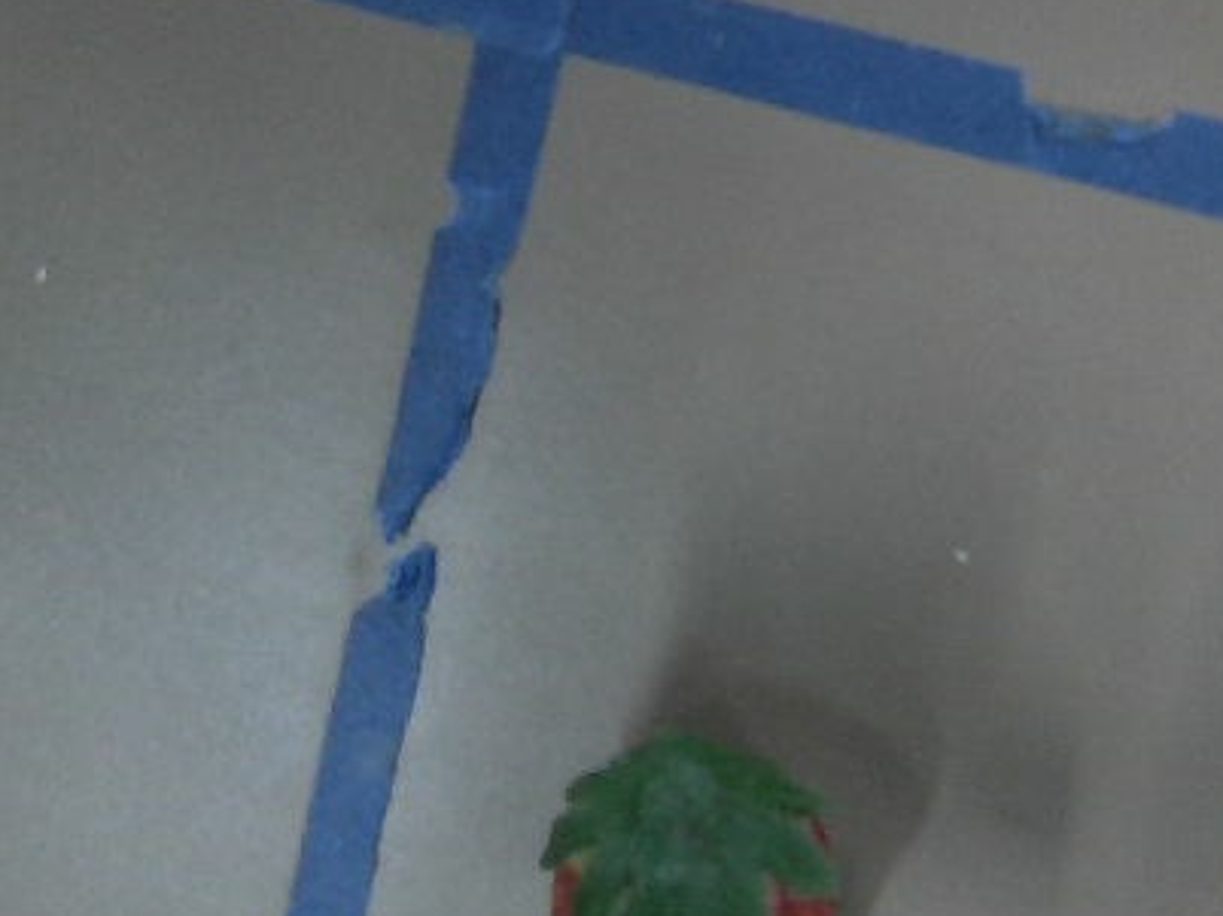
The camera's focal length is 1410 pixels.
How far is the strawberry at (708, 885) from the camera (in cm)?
14.8
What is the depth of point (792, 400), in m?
0.160
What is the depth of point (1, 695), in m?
0.178
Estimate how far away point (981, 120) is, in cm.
15.3
